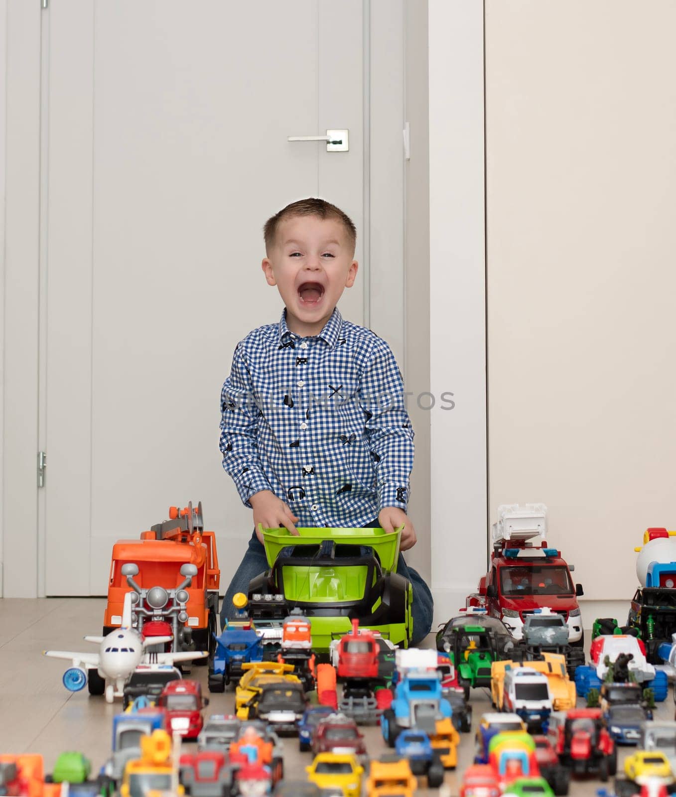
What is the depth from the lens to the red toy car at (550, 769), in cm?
220.6
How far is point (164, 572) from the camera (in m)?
2.976
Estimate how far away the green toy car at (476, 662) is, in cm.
283.4
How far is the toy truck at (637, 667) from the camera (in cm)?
278.7
